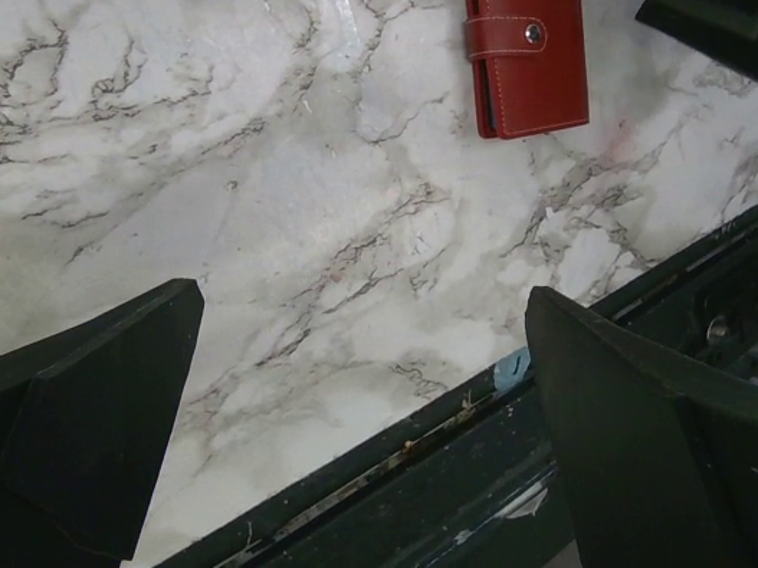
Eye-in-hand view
Query: Tell the distance of the fingers tips to the red leather card holder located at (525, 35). Use a full sentence.
Result: From the fingertips, the distance to the red leather card holder comes to 0.202 metres.
